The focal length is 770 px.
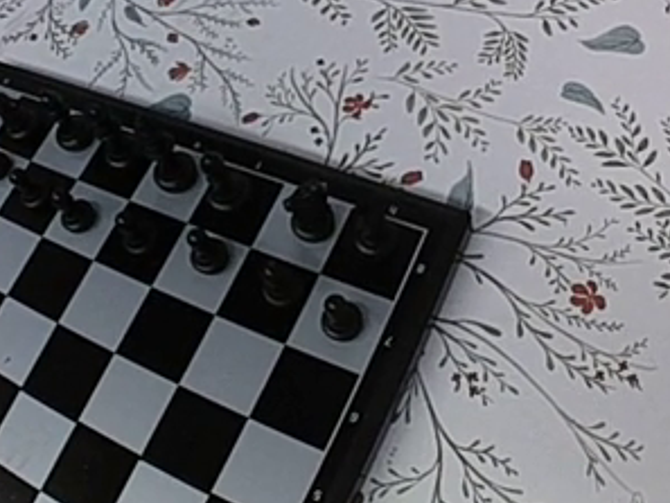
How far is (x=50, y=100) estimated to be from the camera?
0.35 meters

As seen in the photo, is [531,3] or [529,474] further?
[531,3]

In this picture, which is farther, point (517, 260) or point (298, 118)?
point (298, 118)

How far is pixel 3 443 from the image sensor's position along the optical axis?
29.1 cm

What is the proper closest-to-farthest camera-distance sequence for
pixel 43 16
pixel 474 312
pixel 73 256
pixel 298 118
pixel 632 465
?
1. pixel 632 465
2. pixel 474 312
3. pixel 73 256
4. pixel 298 118
5. pixel 43 16

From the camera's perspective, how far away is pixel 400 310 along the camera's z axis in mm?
293

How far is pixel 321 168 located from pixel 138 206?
0.08 meters

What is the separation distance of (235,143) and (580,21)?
0.18m

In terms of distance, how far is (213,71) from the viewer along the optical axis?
37.6 centimetres

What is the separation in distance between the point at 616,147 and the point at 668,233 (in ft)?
0.15

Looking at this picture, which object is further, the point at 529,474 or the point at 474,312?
the point at 474,312

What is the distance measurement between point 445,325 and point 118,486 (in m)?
0.14

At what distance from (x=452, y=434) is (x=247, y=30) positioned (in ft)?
0.74

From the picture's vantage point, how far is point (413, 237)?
304 mm

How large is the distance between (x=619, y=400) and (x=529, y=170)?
0.350ft

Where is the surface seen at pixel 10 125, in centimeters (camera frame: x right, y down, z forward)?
(-16.0, -6.0, 35.3)

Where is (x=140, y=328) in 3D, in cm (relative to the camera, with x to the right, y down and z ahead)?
(-7.8, 3.2, 30.4)

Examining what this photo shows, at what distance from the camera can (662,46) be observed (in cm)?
34.2

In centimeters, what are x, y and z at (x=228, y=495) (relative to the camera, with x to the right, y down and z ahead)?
(-3.8, 9.0, 27.2)

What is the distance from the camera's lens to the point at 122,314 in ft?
1.01

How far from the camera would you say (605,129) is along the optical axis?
32.8 centimetres

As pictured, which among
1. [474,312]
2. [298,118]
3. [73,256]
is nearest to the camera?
[474,312]

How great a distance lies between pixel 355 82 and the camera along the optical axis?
36.0 centimetres
